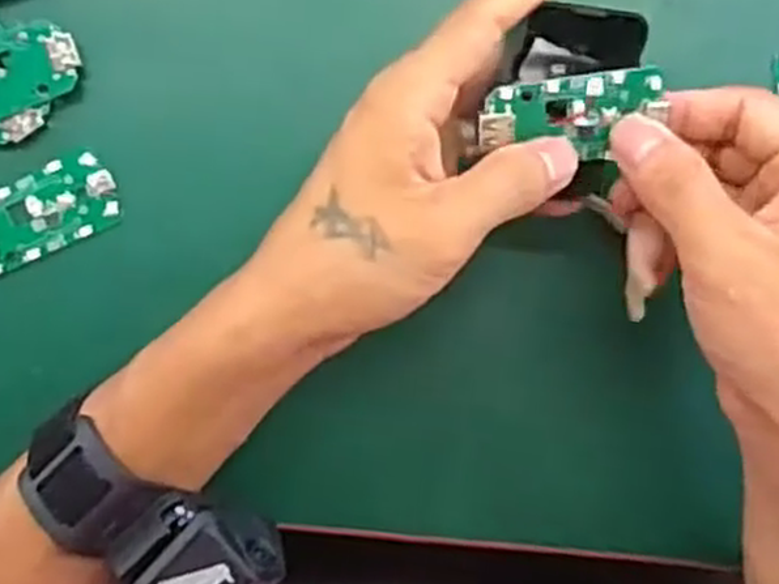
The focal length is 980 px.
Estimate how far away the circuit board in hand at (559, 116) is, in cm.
32.7
